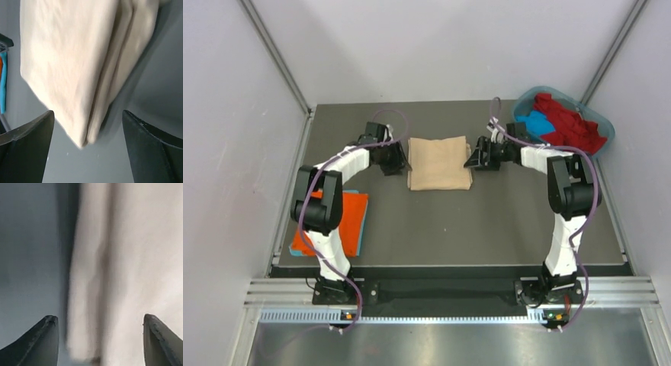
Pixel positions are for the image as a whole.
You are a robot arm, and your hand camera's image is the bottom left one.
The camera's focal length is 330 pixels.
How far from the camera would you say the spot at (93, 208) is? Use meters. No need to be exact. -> 0.15 meters
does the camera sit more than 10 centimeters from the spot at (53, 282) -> Yes
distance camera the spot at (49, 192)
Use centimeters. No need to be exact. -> 16 centimeters
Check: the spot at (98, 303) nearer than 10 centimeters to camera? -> No
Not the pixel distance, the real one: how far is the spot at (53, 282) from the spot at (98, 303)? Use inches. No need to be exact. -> 1 inch
